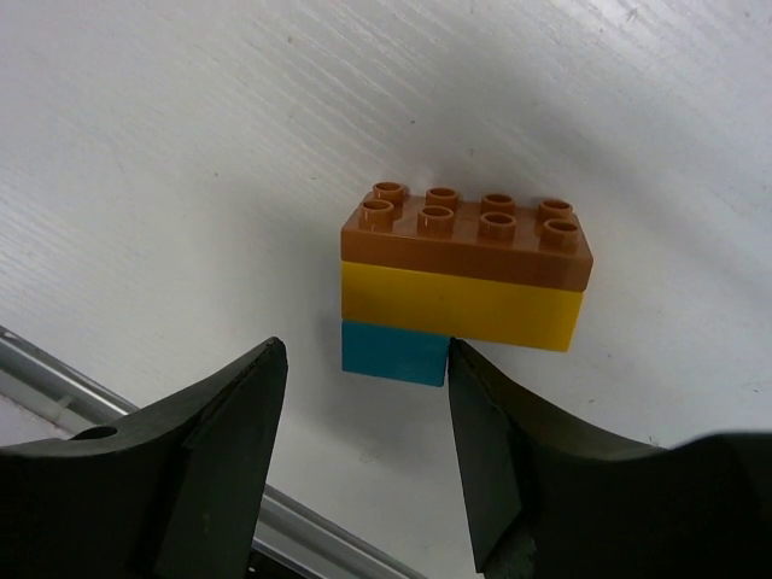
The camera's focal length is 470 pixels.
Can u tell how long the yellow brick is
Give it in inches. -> I'd guess 2.4 in.
